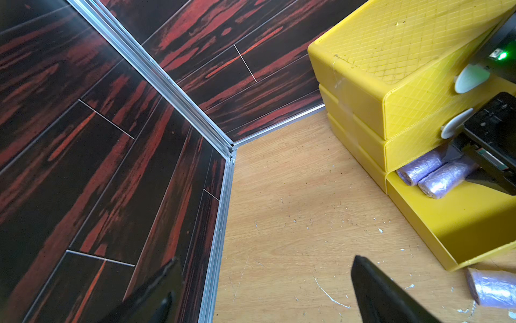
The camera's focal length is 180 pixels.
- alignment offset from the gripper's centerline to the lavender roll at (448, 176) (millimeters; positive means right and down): (269, 46)
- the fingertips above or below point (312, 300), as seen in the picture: above
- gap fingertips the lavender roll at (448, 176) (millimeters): 318
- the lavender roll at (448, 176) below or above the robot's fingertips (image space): above
